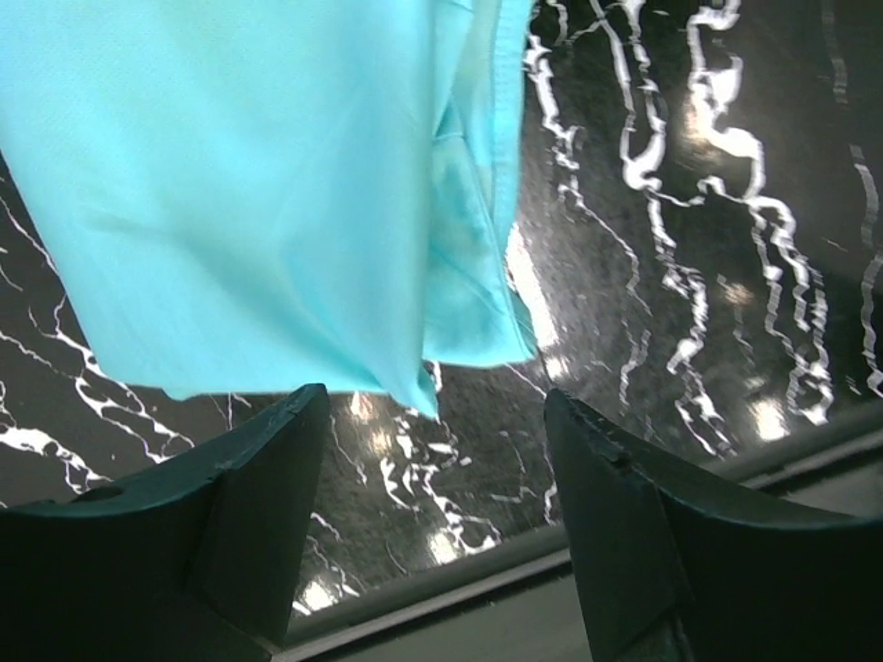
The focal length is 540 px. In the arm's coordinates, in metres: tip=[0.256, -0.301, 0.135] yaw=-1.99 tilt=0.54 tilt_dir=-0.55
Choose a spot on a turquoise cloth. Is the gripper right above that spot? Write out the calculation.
Turquoise cloth: pixel (268, 186)
Where the gripper would land: (425, 335)
Error right in the picture ≈ -0.064 m
Error up in the picture ≈ 0.052 m
Picture right, in the arm's axes = (cos(yaw), sin(yaw)) = (cos(-1.99), sin(-1.99)) = (-0.407, -0.913)
Picture up, in the arm's axes = (-sin(yaw), cos(yaw)) = (0.913, -0.407)
Move = error right · picture right + error up · picture up = -0.064 · (-0.407, -0.913) + 0.052 · (0.913, -0.407) = (0.074, 0.037) m
Goal = tip + move = (0.256, -0.301) + (0.074, 0.037) = (0.330, -0.264) m
Length of the move = √(0.074² + 0.037²) = 0.083 m
Lined up (within 0.02 m)? 0.083 ≥ 0.02, so no
